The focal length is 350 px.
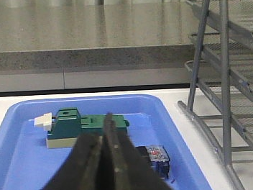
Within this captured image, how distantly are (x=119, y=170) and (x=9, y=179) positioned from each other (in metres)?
0.409

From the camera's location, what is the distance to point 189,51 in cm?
70.6

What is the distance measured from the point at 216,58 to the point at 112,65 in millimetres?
259

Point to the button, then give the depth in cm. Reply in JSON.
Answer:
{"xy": [157, 158], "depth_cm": 45.6}

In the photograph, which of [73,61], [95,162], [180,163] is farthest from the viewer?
[73,61]

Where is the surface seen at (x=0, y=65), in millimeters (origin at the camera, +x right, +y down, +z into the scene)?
(-246, -58, 670)

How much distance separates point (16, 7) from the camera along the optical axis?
1107 mm

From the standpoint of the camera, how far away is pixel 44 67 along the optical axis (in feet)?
2.256

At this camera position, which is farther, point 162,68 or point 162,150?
point 162,68

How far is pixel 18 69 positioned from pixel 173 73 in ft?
1.023

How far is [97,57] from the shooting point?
27.31 inches

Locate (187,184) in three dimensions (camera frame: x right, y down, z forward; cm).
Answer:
(7.1, 10.5, 43.1)

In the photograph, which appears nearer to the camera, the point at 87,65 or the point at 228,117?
the point at 228,117

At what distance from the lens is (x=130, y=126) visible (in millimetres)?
595

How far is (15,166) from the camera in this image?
48.4 centimetres

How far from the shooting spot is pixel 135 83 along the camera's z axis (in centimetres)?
72.9

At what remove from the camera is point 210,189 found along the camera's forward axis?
15.94 inches

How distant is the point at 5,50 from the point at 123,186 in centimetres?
64.2
